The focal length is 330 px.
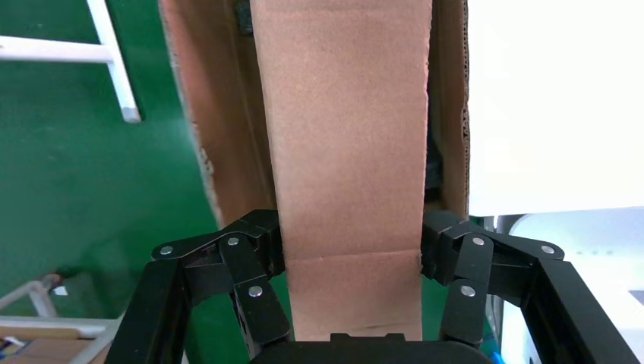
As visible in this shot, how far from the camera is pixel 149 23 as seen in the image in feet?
3.610

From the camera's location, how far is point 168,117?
1228 millimetres

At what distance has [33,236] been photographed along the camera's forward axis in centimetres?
164.8

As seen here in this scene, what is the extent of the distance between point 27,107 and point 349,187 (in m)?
1.732

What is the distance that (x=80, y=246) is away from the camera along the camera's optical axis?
1621 mm

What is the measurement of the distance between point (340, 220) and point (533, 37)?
0.483 m

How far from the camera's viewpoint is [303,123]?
4.37 inches

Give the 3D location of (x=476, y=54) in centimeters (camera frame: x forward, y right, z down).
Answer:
(47.0, 22.0, -18.9)

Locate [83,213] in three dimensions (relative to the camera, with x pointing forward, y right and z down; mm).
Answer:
(1522, -1111, 128)

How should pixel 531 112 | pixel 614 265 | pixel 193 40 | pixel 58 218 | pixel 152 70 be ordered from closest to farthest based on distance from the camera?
1. pixel 193 40
2. pixel 531 112
3. pixel 614 265
4. pixel 152 70
5. pixel 58 218

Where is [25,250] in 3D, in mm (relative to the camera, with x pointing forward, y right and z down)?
(1701, -1545, 337)

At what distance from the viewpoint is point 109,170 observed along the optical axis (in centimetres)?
138.7

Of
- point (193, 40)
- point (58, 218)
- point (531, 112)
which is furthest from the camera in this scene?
point (58, 218)

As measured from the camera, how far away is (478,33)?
459mm

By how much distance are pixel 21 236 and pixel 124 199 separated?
710 mm

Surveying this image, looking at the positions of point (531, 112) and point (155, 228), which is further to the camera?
point (155, 228)

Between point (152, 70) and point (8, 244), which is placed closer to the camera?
point (152, 70)

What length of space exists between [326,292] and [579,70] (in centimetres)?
52.0

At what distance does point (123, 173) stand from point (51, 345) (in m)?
0.664

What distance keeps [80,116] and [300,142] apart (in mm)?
1546

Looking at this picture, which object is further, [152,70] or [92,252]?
[92,252]

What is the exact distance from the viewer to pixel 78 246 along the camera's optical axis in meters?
1.623

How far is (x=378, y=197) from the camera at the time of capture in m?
0.121
